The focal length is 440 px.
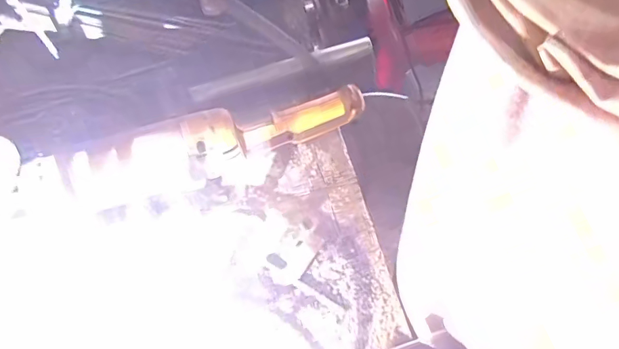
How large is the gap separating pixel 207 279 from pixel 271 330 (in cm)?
7.5

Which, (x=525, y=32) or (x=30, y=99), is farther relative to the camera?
(x=30, y=99)

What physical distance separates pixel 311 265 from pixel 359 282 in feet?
0.146

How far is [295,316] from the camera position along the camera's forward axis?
14.71 inches

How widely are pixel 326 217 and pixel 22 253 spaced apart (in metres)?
0.264

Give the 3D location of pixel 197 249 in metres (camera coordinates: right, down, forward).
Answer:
(-0.105, 0.070, 0.412)

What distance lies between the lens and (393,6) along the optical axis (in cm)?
141.9

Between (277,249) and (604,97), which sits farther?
(277,249)

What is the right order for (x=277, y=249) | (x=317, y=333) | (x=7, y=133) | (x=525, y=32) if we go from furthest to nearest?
(x=7, y=133) > (x=277, y=249) > (x=317, y=333) > (x=525, y=32)

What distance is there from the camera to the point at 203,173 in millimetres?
411

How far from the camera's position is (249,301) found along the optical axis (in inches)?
15.25

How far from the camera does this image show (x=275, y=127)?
42.7 centimetres

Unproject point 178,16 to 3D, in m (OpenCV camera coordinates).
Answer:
(-0.155, -0.187, 0.524)

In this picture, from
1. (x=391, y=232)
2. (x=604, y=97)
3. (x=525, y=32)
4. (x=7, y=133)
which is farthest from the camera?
(x=391, y=232)

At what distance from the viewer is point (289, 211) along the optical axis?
0.426 metres

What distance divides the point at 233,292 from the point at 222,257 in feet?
0.115

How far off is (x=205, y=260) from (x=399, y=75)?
1304mm

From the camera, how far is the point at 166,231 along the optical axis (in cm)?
41.6

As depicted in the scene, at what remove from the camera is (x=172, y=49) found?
521 millimetres

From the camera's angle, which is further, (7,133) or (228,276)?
(7,133)

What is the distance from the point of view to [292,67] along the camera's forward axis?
49.0cm

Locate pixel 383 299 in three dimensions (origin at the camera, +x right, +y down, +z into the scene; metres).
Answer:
(0.063, 0.106, 0.373)

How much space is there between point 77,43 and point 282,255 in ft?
1.151
